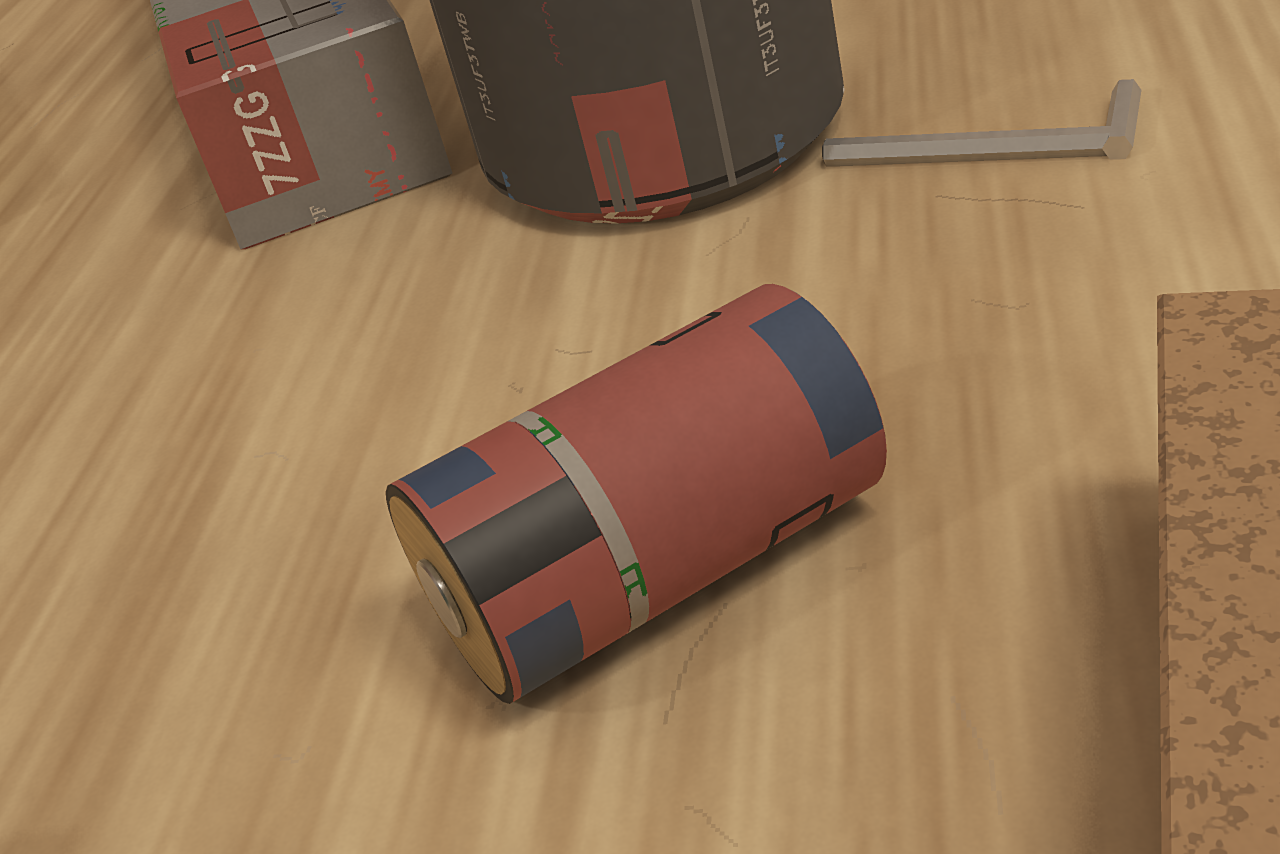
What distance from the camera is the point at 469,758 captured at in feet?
0.684

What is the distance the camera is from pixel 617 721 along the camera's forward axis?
0.208m

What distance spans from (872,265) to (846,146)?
0.123ft

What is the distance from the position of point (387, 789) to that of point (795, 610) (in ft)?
0.195

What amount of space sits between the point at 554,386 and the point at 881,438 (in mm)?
74

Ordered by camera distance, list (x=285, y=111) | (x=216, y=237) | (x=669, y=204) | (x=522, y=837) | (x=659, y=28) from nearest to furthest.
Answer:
(x=522, y=837) < (x=659, y=28) < (x=669, y=204) < (x=285, y=111) < (x=216, y=237)

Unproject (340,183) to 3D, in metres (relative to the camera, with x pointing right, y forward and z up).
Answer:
(-0.063, 0.337, 0.052)

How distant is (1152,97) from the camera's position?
1.007 ft

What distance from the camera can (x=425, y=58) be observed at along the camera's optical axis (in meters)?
0.401

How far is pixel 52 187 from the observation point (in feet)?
1.268

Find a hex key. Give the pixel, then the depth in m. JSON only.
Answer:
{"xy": [998, 142], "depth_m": 0.298}

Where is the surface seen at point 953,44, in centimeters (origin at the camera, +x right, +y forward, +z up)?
(6.8, 34.3, 8.2)

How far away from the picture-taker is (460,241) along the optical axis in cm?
32.1

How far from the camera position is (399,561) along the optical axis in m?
0.244

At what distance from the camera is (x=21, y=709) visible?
0.773 ft

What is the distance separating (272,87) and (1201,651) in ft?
0.761

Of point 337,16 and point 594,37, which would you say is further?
point 337,16

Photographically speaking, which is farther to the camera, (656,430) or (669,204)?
(669,204)
